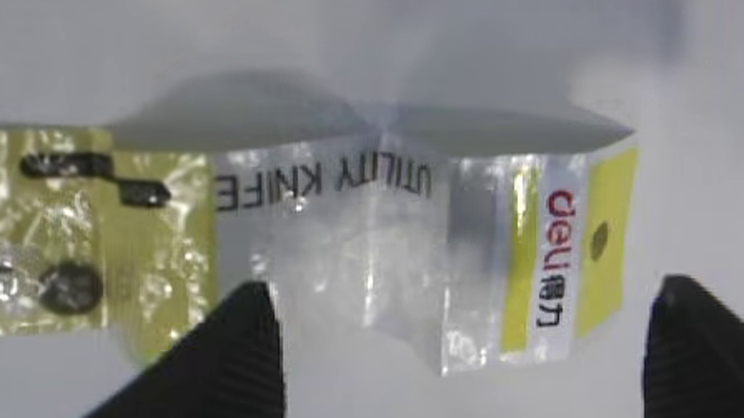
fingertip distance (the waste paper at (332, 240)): 3.8 cm
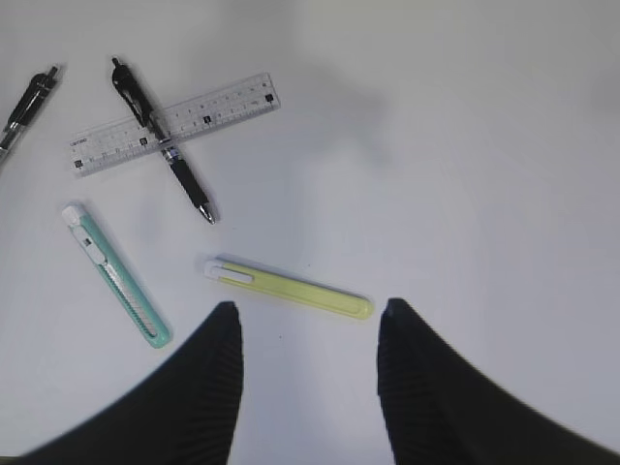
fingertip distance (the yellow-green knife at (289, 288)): 23.5 cm
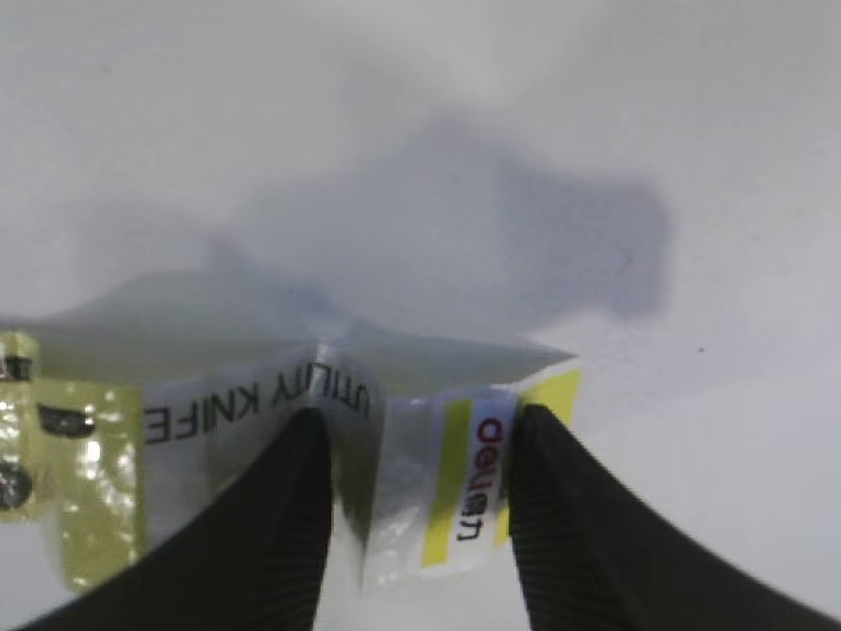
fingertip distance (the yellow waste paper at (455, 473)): 1.3 cm
